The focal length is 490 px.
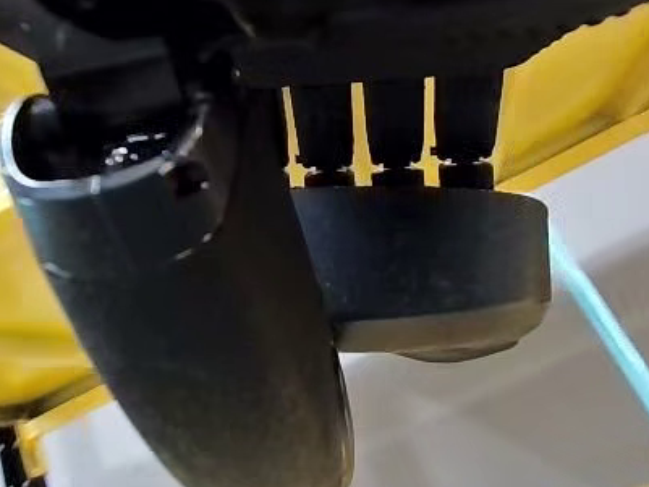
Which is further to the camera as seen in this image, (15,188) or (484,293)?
(484,293)

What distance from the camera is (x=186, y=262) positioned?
0.063 meters

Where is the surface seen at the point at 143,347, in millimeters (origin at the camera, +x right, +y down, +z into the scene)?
(-25, 14, 70)

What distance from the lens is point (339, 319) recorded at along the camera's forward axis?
89mm

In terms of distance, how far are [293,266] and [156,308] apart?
0.064ft

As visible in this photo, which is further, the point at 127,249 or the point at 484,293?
the point at 484,293

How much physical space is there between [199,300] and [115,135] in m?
0.024

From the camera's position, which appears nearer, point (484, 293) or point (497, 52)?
point (497, 52)

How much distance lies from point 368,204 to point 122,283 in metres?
0.048

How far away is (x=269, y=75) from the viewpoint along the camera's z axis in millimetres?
62

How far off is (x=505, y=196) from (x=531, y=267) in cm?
1.5

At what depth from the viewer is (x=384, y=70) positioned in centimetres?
6.2

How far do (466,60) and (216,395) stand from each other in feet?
0.199

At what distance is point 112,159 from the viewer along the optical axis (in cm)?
6.2

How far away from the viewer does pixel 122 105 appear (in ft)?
0.196

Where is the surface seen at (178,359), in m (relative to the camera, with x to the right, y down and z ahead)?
(-0.021, 0.016, 0.072)

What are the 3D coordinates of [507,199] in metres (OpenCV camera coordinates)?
(0.037, -0.009, 0.097)

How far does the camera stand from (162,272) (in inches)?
2.48

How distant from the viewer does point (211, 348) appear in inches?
2.83

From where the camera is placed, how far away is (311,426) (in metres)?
0.088

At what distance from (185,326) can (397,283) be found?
40 millimetres
